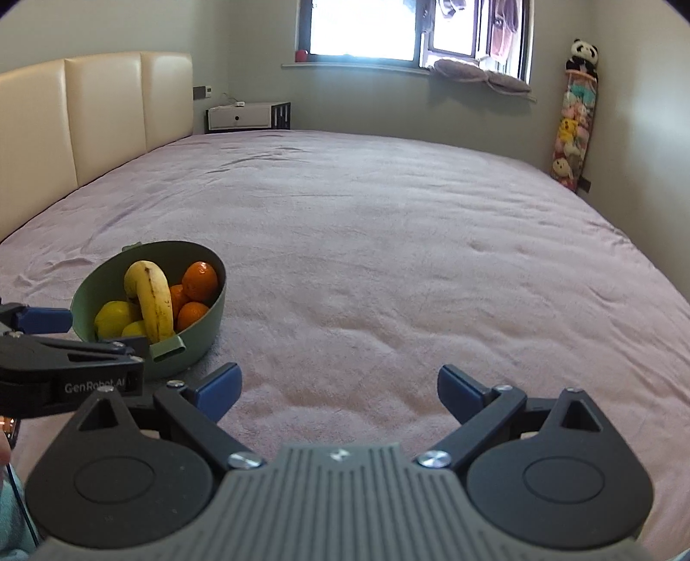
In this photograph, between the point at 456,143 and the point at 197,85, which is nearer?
the point at 197,85

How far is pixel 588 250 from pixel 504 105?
1859 mm

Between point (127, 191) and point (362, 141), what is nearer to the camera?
point (127, 191)

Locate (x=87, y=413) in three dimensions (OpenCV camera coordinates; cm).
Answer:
(-6.7, 3.2, 6.1)

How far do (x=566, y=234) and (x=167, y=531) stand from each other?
89.6 cm

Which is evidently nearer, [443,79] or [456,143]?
[443,79]

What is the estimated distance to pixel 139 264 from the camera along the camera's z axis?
1.004 ft

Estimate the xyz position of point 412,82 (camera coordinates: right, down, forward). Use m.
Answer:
(0.490, -1.473, 1.889)

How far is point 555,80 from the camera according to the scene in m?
1.630

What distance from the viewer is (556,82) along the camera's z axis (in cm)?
163.1

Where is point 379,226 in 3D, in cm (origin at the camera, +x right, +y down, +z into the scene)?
(7.1, -12.7, 61.6)

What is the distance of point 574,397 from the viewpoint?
73 mm

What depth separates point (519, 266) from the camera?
1.689 ft

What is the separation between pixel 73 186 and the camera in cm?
84.6

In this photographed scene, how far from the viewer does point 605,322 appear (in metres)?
0.393

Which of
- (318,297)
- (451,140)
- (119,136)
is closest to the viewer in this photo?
(318,297)

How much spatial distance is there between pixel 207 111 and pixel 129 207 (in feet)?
5.026

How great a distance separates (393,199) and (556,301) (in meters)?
0.446

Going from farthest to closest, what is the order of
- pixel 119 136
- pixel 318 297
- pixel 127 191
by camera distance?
1. pixel 119 136
2. pixel 127 191
3. pixel 318 297

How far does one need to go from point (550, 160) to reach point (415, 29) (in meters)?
1.448

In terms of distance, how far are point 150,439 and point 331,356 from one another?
29.2 centimetres

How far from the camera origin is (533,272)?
0.500 m

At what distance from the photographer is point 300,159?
104.5 centimetres
